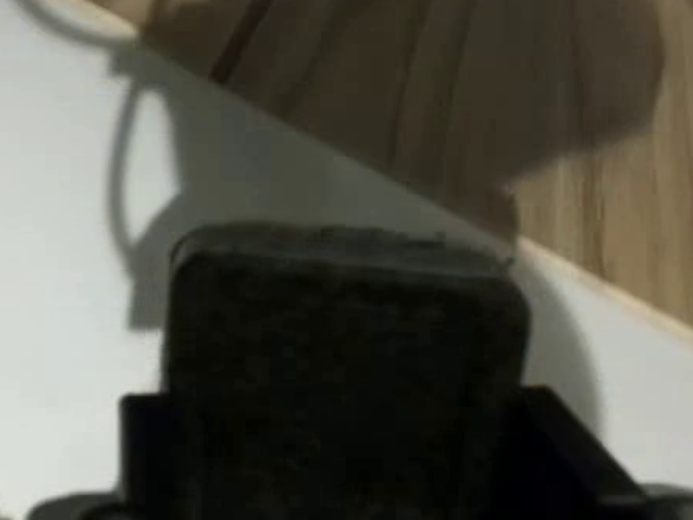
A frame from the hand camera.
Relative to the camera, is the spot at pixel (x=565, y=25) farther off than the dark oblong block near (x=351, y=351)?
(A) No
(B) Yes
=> (B)
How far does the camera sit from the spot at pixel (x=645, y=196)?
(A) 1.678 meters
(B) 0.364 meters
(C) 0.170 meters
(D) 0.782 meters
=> (D)
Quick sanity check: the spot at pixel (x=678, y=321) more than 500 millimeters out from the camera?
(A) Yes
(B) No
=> (A)
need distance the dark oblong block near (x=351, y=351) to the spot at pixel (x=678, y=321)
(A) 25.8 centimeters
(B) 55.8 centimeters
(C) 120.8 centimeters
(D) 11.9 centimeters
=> (B)
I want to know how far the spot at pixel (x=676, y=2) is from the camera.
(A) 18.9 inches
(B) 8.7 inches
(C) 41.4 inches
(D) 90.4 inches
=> (C)
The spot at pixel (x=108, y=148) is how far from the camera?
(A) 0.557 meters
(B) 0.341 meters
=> (A)
